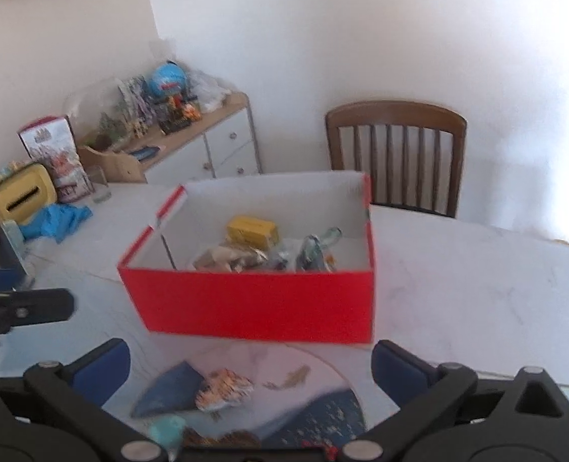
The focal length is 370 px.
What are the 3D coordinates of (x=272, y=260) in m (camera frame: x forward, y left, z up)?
(0.498, 0.016, -0.039)

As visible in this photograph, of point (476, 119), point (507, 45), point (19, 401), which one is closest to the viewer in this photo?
point (19, 401)

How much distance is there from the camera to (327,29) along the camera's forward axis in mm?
1095

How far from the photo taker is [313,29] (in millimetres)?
1110

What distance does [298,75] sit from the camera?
4.028 feet

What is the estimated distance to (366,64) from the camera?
43.89 inches

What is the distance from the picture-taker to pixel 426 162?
1.15 metres

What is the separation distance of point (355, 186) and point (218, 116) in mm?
860

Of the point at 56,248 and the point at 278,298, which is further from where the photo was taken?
the point at 56,248

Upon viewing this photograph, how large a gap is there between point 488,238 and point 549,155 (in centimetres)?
79.4

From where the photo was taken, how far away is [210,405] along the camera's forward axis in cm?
32.7

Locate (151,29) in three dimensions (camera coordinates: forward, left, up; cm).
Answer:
(127.9, 51.1, 81.5)

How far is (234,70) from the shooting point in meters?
1.30

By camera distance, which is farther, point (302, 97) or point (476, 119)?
point (302, 97)

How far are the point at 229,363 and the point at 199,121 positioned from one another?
98.4 cm

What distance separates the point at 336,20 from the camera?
1068 millimetres

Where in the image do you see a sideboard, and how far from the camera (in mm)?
[206,138], 1138 mm

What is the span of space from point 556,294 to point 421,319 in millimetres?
209
